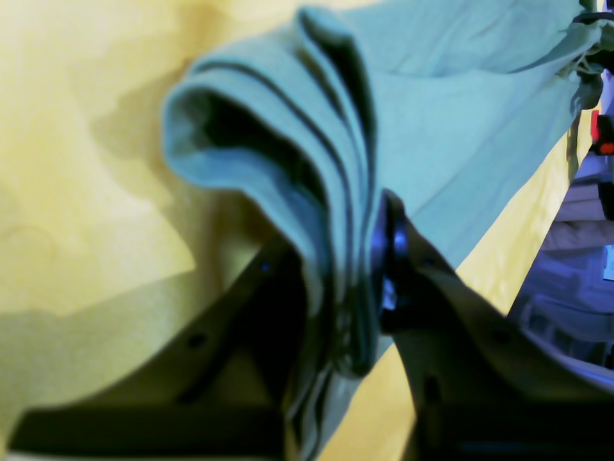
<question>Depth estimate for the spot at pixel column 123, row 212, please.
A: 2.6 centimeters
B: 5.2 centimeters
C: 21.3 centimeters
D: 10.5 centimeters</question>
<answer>D: 10.5 centimeters</answer>
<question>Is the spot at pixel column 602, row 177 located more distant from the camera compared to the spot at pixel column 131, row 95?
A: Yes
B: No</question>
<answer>A: Yes</answer>
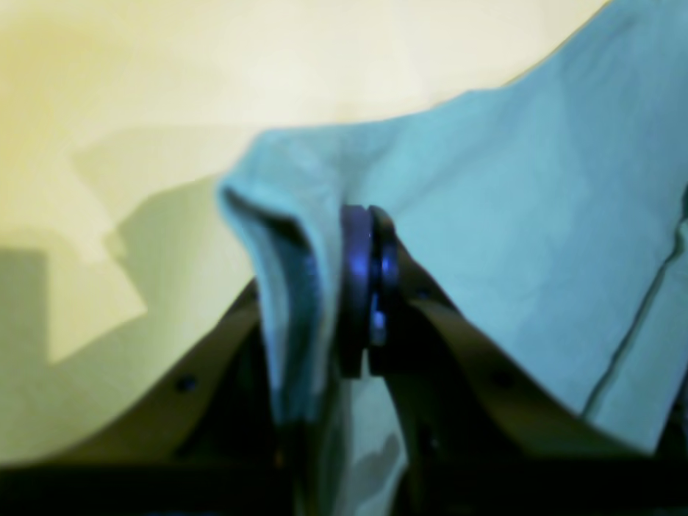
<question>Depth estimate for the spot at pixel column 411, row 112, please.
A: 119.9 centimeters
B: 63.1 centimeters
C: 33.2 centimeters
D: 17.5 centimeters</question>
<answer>D: 17.5 centimeters</answer>
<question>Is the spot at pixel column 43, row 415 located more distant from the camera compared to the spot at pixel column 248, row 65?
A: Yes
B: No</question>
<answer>B: No</answer>
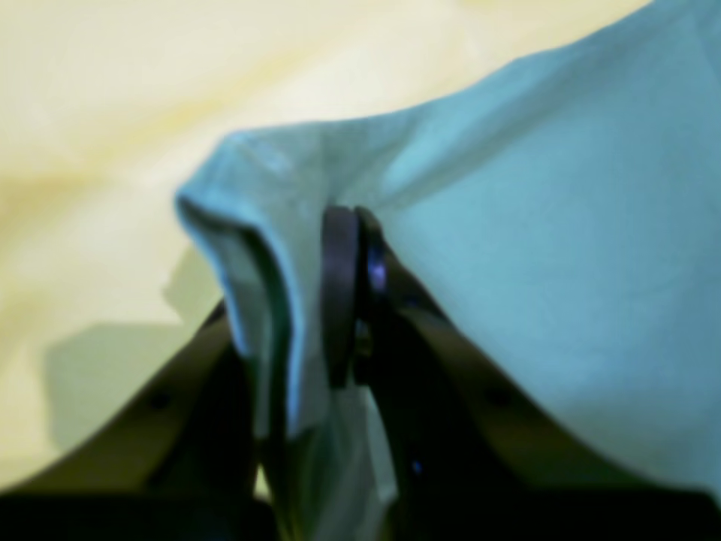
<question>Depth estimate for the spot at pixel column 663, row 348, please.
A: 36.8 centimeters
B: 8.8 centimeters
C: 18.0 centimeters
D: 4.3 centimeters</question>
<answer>C: 18.0 centimeters</answer>
